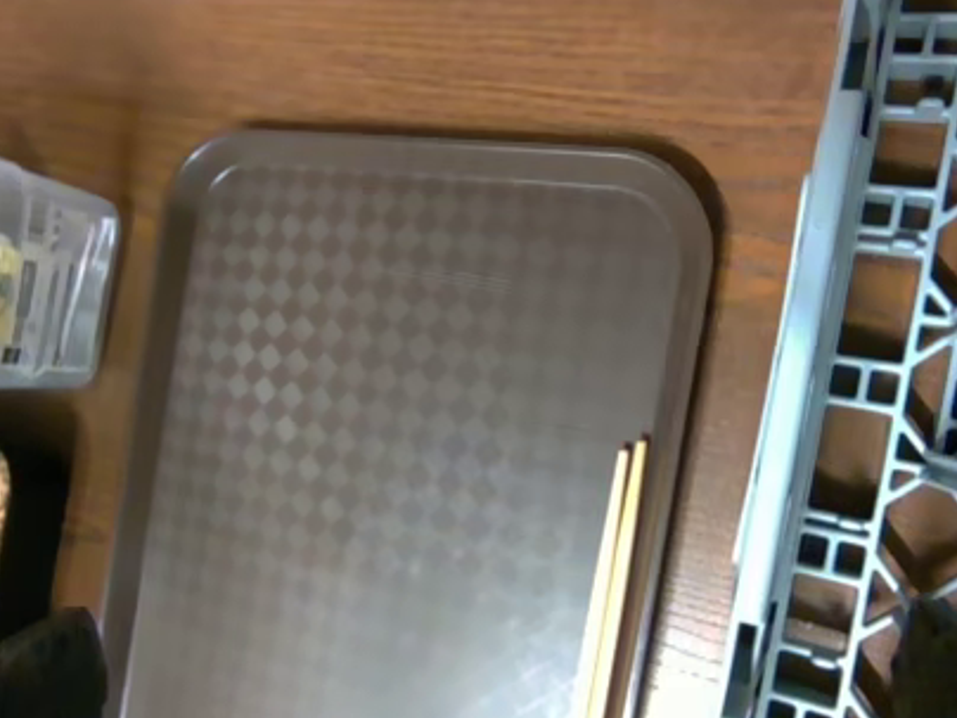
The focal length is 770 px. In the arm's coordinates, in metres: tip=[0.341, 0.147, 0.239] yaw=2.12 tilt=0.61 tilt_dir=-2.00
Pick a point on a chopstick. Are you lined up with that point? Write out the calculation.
Chopstick: at (593, 650)
Going straight down, the gripper lands at: (718, 511)
Offset right in the image ≈ -0.053 m
Offset up in the image ≈ -0.062 m
Image right, in the arm's axes = (cos(yaw), sin(yaw)) = (cos(2.12), sin(2.12)) = (-0.522, 0.853)
Image up, in the arm's axes = (-sin(yaw), cos(yaw)) = (-0.853, -0.522)
Move = offset right * image right + offset up * image up = -0.053 * (-0.522, 0.853) + (-0.062) * (-0.853, -0.522) = (0.081, -0.013) m
New position = tip + move = (0.341, 0.147) + (0.081, -0.013) = (0.422, 0.134) m
Distance to move = sqrt(0.081^2 + (-0.013)^2) = 0.082 m
Lined up (within 0.02 m)? 0.082 >= 0.02, so no
